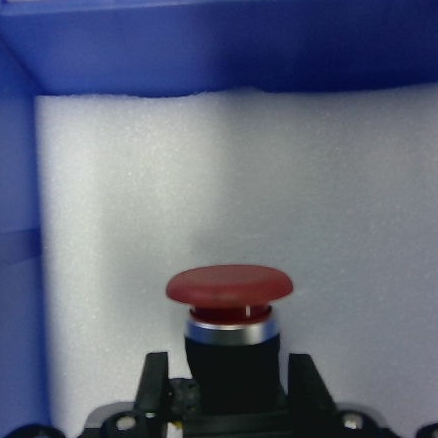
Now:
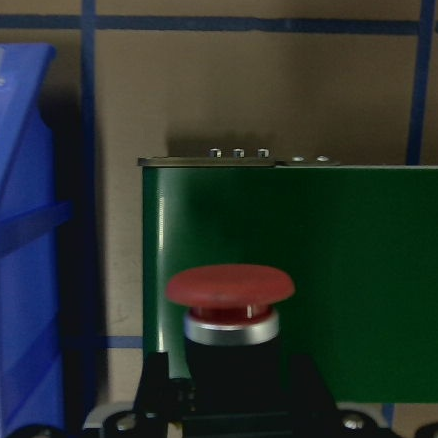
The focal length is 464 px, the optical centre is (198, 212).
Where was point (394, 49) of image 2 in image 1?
out of view
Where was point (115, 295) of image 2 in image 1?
out of view
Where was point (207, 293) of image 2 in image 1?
moved
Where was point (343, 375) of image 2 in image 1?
out of view
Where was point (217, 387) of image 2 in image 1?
moved
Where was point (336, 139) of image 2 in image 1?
out of view
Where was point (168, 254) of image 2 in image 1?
out of view
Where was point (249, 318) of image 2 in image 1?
moved
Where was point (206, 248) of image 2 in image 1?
out of view
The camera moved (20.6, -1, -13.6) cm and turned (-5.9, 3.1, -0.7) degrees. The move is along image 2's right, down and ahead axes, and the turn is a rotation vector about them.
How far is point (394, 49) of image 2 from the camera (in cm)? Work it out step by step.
Same point in image 1: out of view, so can't triangulate
Depth by eye: about 33.2 cm
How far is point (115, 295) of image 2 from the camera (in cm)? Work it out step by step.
Same point in image 1: out of view, so can't triangulate
Depth by eye: about 35.9 cm
